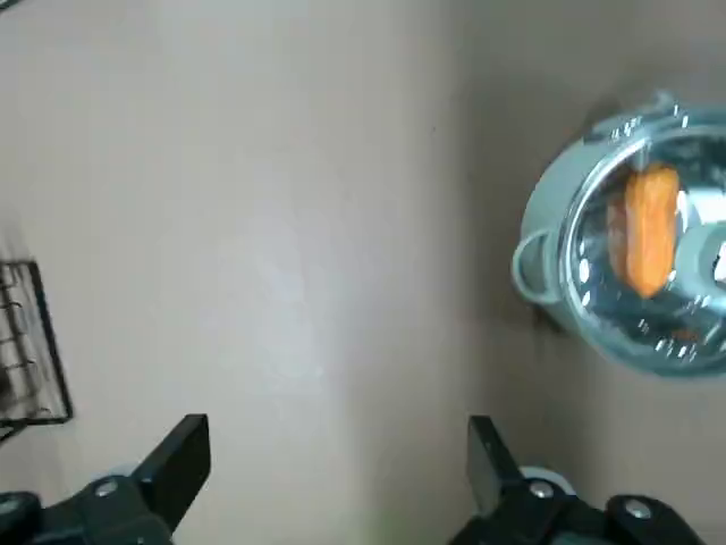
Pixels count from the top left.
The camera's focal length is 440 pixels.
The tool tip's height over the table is 15.6 inches.
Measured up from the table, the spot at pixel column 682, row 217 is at 2.0 inches.
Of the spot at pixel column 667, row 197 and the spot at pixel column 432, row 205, the spot at pixel column 667, row 197 is higher.
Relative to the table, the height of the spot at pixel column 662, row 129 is 4.9 inches.
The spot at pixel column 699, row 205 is 1.8 inches above the table.
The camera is 21.1 inches above the table.
